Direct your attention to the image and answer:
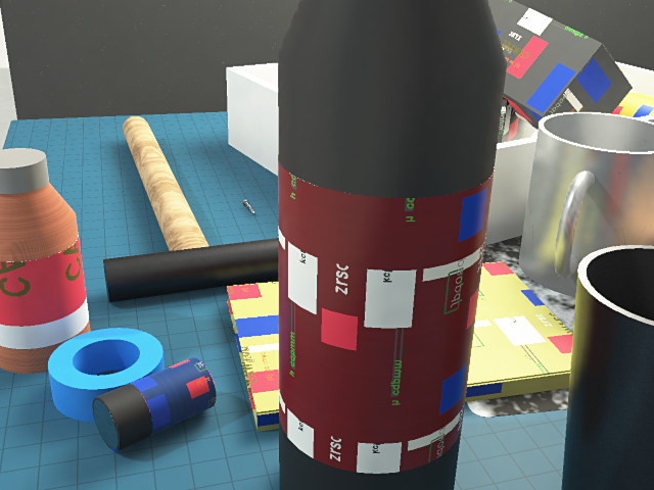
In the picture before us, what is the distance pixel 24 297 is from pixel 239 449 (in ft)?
0.435

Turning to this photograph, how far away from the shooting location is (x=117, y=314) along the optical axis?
0.458 m

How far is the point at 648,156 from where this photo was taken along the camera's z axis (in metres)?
0.445

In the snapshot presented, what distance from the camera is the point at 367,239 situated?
0.242 meters

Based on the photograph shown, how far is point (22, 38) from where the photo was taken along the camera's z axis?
91.3cm

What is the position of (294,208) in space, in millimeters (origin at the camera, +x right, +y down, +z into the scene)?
(-11, -12, 254)

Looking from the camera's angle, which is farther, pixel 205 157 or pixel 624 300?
pixel 205 157

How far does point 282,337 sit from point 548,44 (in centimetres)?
45.1

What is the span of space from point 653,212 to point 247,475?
11.68 inches

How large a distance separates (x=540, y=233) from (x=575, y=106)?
180 millimetres

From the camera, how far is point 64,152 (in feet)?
2.356

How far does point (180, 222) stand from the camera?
1.706 feet

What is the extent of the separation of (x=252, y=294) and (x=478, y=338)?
0.450 feet

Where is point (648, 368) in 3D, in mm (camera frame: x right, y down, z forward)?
(111, 42, 257)

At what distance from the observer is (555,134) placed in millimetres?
520

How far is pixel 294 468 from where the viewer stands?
301 millimetres

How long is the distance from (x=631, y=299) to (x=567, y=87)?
1.107 feet

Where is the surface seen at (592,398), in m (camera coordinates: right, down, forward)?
(0.099, 0.058, 0.281)

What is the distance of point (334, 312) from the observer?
25.7 cm
